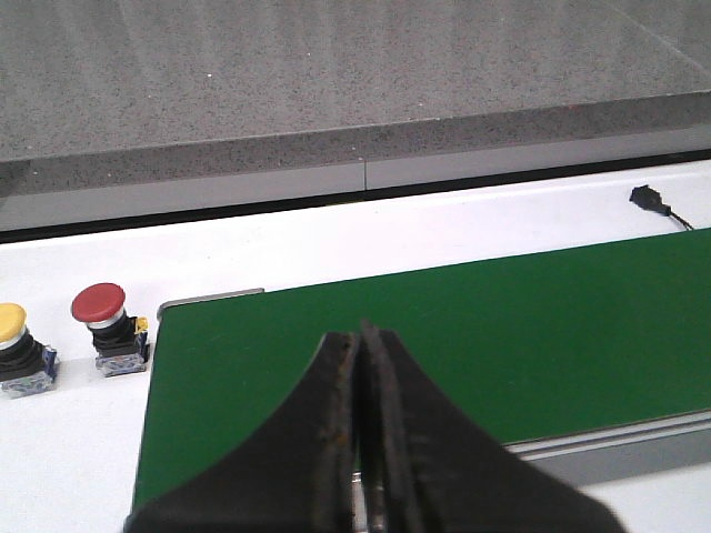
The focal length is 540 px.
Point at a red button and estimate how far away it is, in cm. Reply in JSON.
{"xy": [100, 300], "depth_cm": 40.9}
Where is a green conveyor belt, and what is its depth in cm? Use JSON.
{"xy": [589, 338], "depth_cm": 36.9}
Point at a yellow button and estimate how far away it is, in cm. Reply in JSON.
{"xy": [13, 315], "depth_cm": 40.2}
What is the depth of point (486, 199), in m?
0.597
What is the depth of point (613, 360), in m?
0.354
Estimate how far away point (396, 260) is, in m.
0.533
